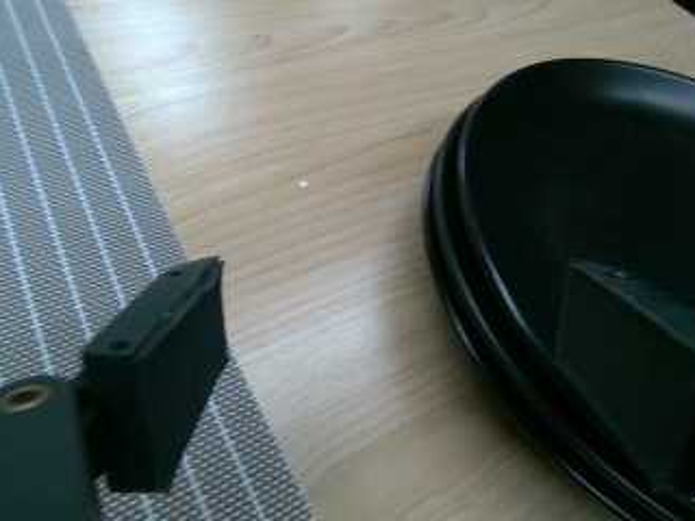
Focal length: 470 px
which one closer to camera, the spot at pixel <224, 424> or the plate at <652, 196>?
the spot at pixel <224, 424>
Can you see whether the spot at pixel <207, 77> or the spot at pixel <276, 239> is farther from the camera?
the spot at pixel <207, 77>
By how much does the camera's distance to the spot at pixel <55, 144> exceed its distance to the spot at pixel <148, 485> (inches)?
approximately 4.8 inches
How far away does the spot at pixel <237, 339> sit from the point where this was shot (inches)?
approximately 6.3 inches
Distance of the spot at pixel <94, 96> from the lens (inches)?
approximately 8.3 inches
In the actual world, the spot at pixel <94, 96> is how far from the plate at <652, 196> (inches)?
approximately 10.1 inches
